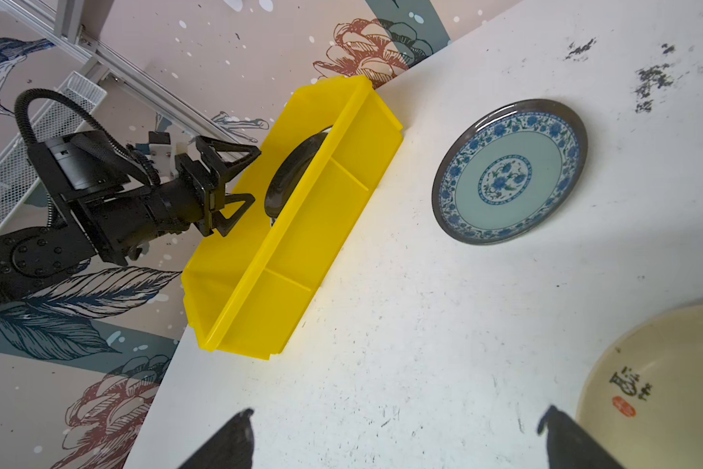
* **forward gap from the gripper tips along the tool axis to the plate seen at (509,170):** 25.6cm.
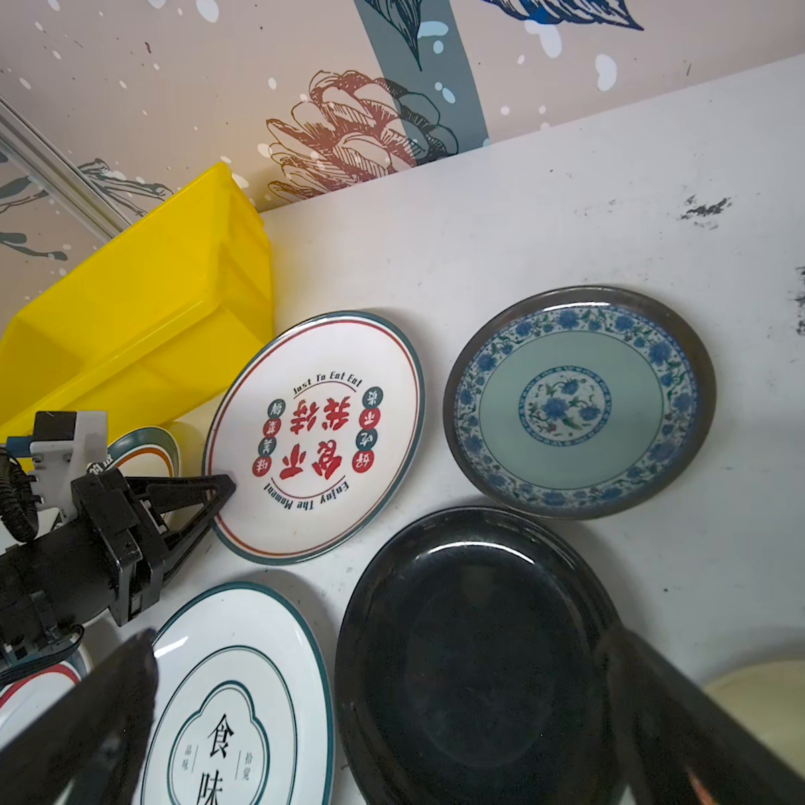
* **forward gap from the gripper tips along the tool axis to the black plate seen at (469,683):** 8.4cm.
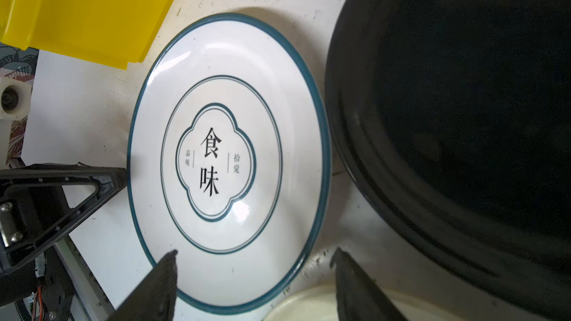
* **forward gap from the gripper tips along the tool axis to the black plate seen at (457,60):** 3.4cm.
